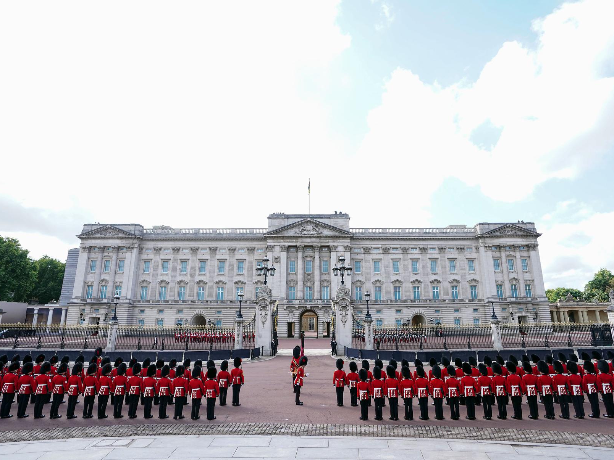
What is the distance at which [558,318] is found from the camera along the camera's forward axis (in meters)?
64.4

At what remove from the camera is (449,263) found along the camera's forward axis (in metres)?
56.7

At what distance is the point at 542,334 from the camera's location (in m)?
43.0

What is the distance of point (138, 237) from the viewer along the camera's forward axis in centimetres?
5701

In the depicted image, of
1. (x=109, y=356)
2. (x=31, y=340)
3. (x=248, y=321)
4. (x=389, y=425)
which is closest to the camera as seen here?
(x=389, y=425)

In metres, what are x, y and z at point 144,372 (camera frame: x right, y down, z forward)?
(-4.97, 4.36, 11.10)

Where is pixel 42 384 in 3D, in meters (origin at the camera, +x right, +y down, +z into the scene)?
(-7.59, 4.46, 10.47)

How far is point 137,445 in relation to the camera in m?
8.24

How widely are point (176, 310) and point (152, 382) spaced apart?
159 ft

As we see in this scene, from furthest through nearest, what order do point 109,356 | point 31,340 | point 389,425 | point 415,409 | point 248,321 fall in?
point 248,321 > point 31,340 > point 109,356 > point 415,409 > point 389,425

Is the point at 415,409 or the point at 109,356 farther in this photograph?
the point at 109,356

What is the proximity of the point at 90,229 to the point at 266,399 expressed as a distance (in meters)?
56.3

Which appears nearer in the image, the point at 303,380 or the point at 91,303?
the point at 303,380

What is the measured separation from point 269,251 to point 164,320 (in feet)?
62.4

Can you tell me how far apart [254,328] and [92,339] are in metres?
25.5

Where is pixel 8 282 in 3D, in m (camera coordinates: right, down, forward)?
(-44.72, 7.99, 54.62)

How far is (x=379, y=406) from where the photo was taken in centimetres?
1019

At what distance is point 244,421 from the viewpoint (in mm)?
10112

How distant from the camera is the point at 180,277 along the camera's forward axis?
57.2 meters

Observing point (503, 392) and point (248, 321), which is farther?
point (248, 321)

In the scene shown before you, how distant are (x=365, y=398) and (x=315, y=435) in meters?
2.02

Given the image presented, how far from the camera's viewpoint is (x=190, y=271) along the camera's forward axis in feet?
188

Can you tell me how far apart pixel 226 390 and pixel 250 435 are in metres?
3.52
